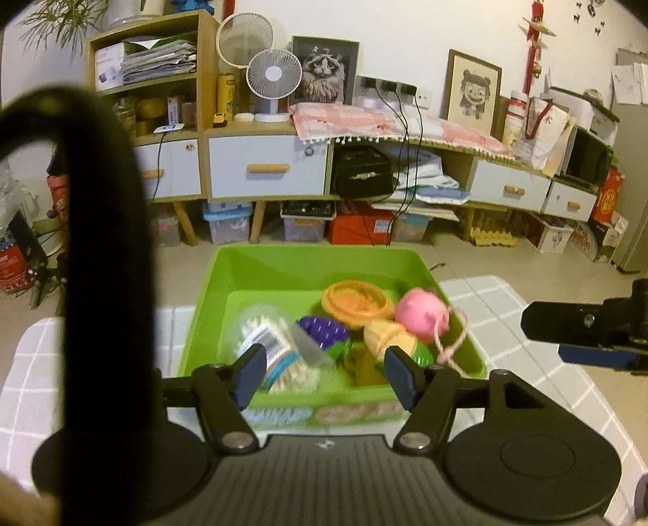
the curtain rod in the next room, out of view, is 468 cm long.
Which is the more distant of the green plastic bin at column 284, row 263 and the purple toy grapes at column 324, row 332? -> The green plastic bin
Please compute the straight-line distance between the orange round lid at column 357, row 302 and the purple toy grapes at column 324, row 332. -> Roughly 0.066 m
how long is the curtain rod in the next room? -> the curtain rod is 468 cm long.
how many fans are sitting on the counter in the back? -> two fans
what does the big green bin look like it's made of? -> plastic
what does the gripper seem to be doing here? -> picking up or placing toys in a bin
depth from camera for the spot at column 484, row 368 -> Roughly 0.226 m
